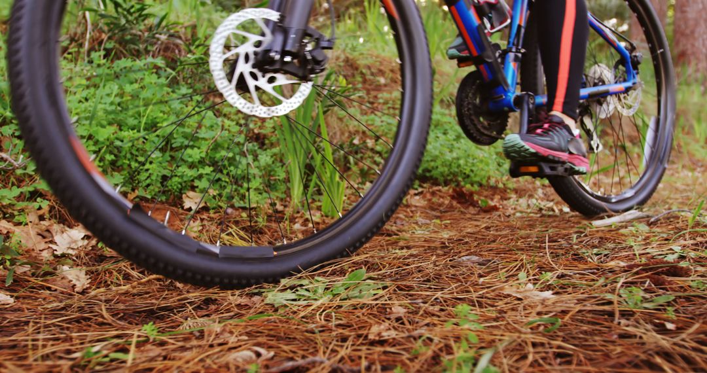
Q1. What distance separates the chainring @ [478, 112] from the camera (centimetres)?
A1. 148.9 cm

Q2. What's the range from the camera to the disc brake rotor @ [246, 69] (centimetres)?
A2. 106.2 cm

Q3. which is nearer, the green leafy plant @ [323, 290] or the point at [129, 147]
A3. the green leafy plant @ [323, 290]

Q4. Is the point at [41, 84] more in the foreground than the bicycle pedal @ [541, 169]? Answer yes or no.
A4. yes

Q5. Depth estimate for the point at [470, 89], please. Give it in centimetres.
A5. 147.3 cm

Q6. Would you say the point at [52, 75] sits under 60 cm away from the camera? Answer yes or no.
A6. no

